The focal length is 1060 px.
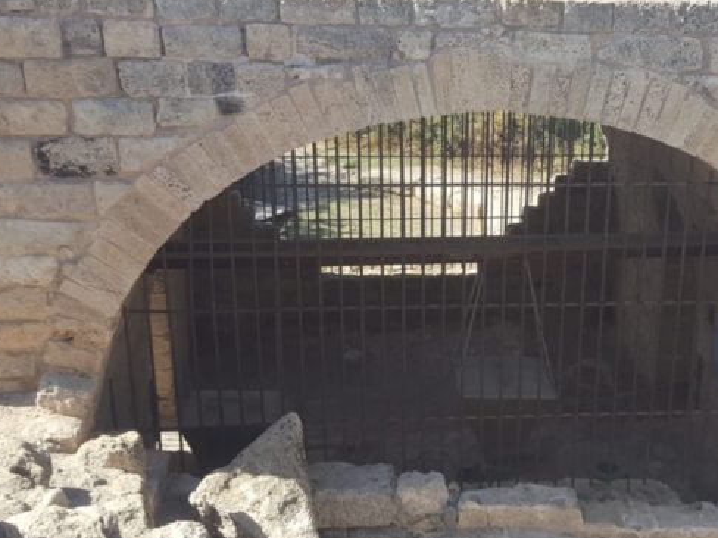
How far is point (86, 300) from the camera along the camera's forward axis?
4.81 metres

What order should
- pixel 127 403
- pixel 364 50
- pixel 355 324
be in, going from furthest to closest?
1. pixel 355 324
2. pixel 127 403
3. pixel 364 50

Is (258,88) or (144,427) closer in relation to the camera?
(258,88)

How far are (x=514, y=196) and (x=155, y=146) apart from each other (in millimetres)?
8192

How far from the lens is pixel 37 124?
180 inches

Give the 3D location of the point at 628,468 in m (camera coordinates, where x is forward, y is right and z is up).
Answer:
(7.30, 1.91, -1.42)

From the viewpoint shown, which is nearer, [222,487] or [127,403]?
[222,487]

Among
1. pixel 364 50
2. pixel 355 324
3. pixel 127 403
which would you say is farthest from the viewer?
pixel 355 324

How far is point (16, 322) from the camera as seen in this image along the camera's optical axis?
492cm

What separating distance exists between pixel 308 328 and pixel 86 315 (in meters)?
4.68

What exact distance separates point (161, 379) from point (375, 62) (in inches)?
160

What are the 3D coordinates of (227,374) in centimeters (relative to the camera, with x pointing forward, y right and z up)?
(894, -107, -87)

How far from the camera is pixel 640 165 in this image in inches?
332

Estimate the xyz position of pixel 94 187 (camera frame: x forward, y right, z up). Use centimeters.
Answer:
(465, -110, 34)

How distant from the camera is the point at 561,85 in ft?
14.5

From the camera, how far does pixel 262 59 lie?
4439mm

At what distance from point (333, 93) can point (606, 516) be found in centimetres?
246

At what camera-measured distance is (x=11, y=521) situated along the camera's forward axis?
12.7 feet

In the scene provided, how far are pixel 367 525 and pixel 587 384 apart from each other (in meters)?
4.20

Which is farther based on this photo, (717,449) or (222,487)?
(717,449)

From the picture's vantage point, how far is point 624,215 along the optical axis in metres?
8.68

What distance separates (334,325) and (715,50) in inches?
227

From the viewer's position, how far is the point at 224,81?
14.7 ft
